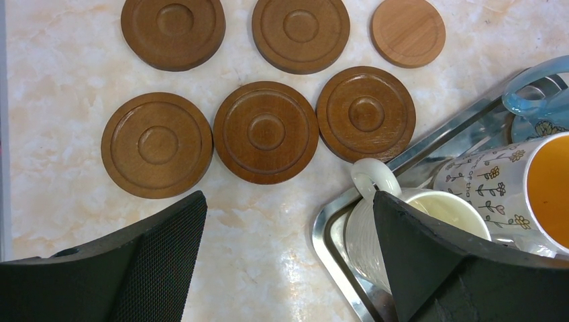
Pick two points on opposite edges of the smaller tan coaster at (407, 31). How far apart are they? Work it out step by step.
Actual size ≈ 9.1 cm
Opposite edges: (370, 34), (445, 34)
Size in the image = 445 - 370 = 75 px
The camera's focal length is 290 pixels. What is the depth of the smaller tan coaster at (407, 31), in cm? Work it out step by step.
Distance from the camera = focal length × actual size / size in the image = 290 × 9.1 / 75 = 35.2 cm
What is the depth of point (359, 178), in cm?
27.3
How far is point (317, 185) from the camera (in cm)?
30.7
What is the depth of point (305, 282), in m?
0.292
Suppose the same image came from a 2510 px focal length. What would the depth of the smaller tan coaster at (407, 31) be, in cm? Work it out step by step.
Distance from the camera = focal length × actual size / size in the image = 2510 × 9.1 / 75 = 304.5 cm
